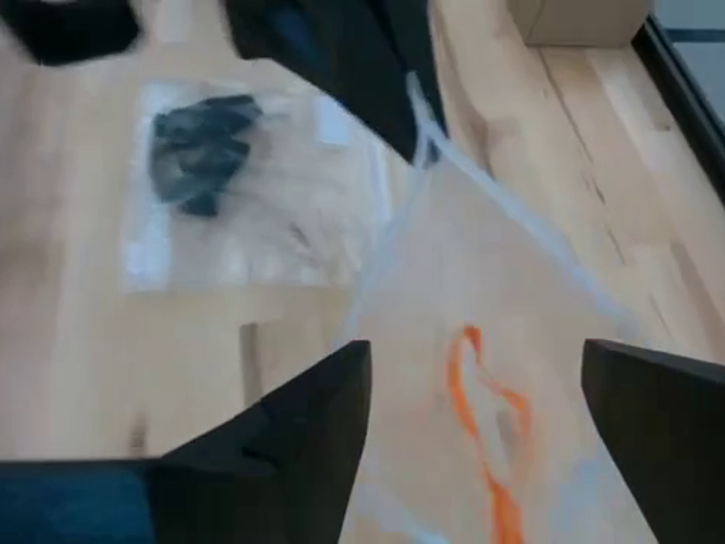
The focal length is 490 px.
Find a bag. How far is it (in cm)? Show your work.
Position in the image: (479, 309)
Edge pixels: (350, 310), (619, 308)
Apparent size = √((619 - 350)² + (310 - 308)²) = 269 px
True size ≈ 17.2 cm
Depth = focal length · true size / apparent size = 490 · 17.2 / 269 = 31.3 cm
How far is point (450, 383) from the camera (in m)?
0.277
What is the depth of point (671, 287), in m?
0.334
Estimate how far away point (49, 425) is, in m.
0.234
